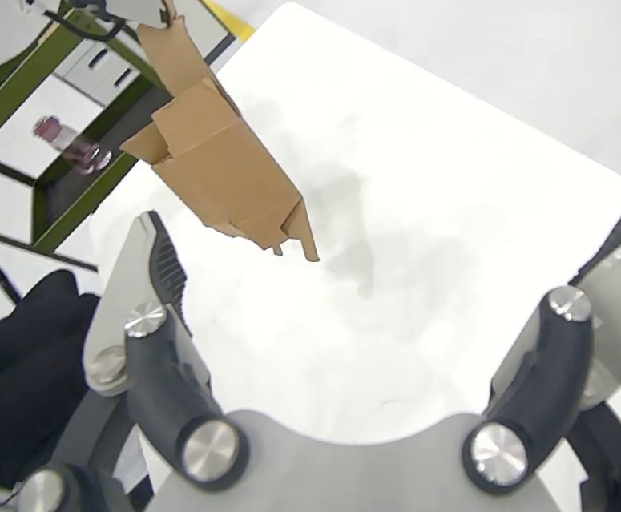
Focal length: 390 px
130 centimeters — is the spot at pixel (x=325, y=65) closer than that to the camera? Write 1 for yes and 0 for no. 1
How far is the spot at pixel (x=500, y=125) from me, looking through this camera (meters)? About 0.377 meters
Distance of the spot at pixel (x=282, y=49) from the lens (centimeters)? About 63.5 centimeters
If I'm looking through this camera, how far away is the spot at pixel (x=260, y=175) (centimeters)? About 29.8 centimeters
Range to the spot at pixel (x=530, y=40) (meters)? About 1.012 meters
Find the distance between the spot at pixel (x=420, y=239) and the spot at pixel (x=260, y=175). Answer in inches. About 7.6 inches
